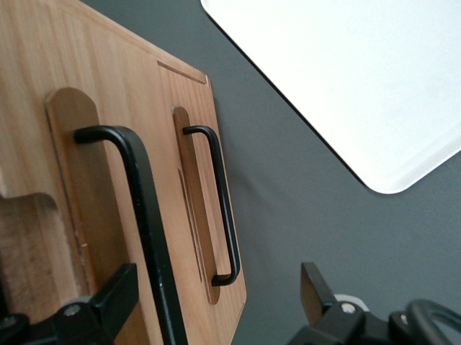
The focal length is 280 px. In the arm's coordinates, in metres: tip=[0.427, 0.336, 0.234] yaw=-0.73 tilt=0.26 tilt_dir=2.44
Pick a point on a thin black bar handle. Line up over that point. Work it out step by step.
Thin black bar handle: at (226, 279)
Where the gripper would land: (274, 186)
Offset right in the picture: about -0.032 m
Offset up in the picture: about -0.074 m
Picture right, in the arm's axes = (cos(yaw), sin(yaw)) = (cos(-0.73), sin(-0.73)) = (0.745, -0.667)
Picture up, in the arm's axes = (-sin(yaw), cos(yaw)) = (0.667, 0.745)
Move = offset right * picture right + offset up * picture up = -0.032 * (0.745, -0.667) + (-0.074) * (0.667, 0.745) = (-0.073, -0.034) m
Target = tip + move = (0.427, 0.336) + (-0.073, -0.034) = (0.354, 0.302) m
Length of the move = sqrt((-0.073)^2 + (-0.034)^2) = 0.081 m
Lined up already (within 0.02 m)? 0.081 >= 0.02, so no
